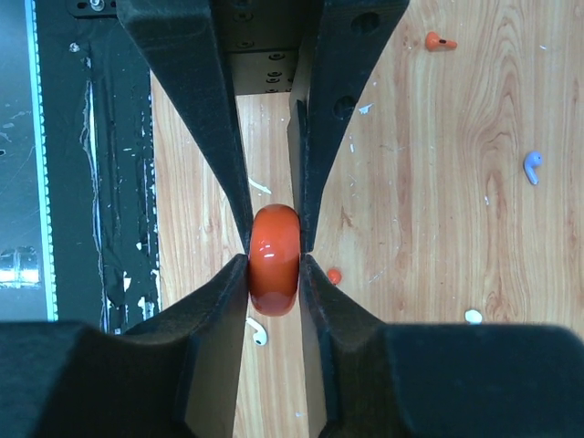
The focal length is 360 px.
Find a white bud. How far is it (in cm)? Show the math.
Location: (258, 331)
Edge pixels: (252, 318), (263, 345)
Size in the image = sqrt((263 - 252)**2 + (345 - 318)**2) = 29 px
Actual size ~ 3.1 cm
Depth = focal length * actual size / size in the image = 360 * 3.1 / 29 = 38.5 cm
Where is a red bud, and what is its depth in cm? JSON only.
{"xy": [440, 41], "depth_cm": 35.5}
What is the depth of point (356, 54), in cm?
10.0
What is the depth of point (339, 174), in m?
0.375
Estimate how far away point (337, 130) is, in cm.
12.8
